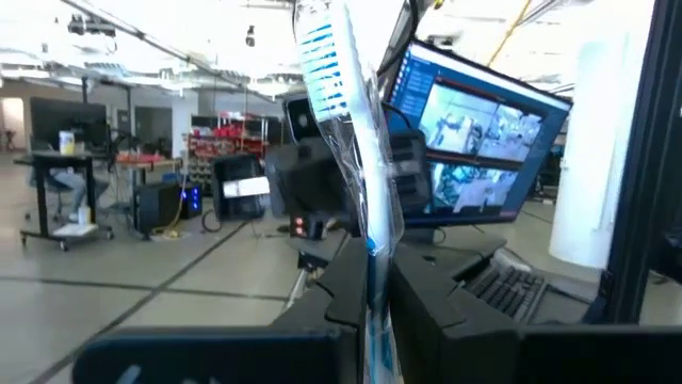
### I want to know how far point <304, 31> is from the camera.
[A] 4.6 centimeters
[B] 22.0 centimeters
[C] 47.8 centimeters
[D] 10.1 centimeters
D

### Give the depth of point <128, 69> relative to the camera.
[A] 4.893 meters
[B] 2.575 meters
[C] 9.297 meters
A

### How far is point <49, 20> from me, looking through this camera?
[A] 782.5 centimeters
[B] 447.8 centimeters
B

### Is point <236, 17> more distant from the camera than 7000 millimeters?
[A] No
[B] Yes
A

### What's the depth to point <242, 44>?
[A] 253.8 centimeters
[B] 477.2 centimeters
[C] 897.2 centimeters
B

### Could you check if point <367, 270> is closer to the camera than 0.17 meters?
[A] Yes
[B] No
A

